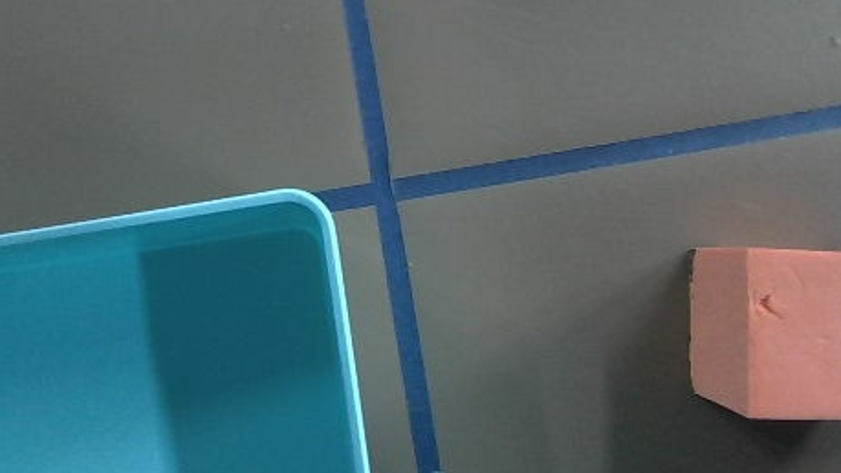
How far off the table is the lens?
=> 0.372 m
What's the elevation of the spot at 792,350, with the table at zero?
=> 0.061 m
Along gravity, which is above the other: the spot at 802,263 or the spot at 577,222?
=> The spot at 802,263
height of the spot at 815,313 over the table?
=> 0.060 m
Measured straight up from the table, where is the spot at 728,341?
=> 0.042 m
